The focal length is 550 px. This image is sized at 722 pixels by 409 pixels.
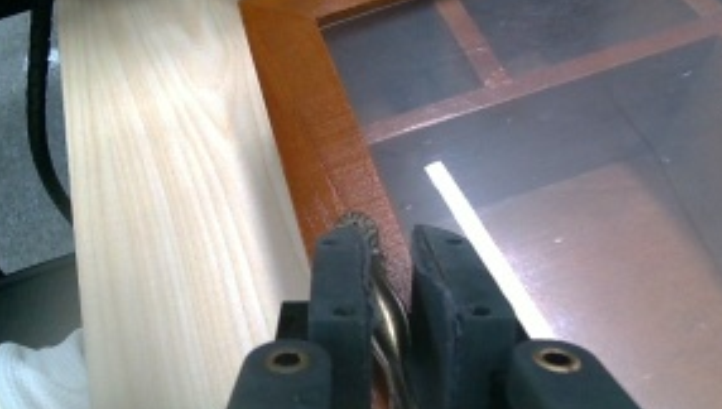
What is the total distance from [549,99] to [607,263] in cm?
6.1

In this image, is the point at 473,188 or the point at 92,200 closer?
the point at 473,188

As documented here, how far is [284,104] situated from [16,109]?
1.37 metres

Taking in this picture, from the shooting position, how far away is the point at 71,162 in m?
0.24

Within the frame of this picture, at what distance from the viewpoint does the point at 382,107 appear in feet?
0.64

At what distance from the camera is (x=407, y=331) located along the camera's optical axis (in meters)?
0.10

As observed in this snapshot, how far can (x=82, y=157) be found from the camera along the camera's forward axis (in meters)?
0.24

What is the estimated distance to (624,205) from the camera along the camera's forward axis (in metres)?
0.18

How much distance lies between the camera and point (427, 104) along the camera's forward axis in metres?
0.20

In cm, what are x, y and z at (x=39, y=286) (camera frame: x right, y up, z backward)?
(-22.2, -5.6, -36.5)

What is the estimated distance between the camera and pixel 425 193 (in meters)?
0.18

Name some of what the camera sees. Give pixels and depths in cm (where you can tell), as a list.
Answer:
- metal clasp [387,326]: 9.6 cm
- glass lid [614,175]

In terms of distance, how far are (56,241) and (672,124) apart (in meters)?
1.11

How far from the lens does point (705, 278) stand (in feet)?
0.54

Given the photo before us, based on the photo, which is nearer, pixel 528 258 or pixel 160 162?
pixel 528 258

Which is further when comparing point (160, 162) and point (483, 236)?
point (160, 162)

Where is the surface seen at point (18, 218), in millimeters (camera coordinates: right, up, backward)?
(-698, -28, -1088)

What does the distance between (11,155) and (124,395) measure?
1.25m
